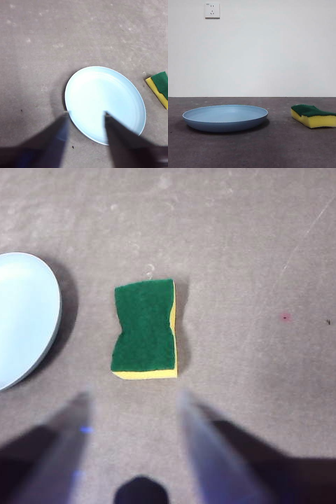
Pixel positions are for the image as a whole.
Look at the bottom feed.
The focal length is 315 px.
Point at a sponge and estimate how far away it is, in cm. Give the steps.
Position in the image: (145, 329)
Edges: (142, 281), (144, 378)
Apparent size = √((144 - 142)² + (378 - 281)²) = 97 px
Physical size ≈ 10.4 cm
Depth = focal length × physical size / apparent size = 315 × 10.4 / 97 = 33.8 cm
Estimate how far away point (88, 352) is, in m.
0.372
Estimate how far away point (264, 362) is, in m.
0.302
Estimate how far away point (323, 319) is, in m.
0.298
